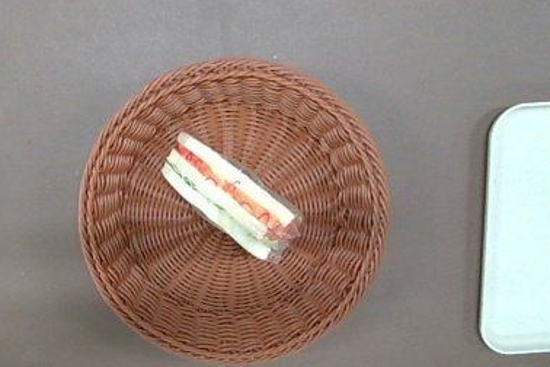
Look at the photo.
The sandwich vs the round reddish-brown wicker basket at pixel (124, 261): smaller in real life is the sandwich.
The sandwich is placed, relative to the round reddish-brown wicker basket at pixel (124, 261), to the right in this shot.
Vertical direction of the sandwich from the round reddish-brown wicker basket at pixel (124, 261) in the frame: up
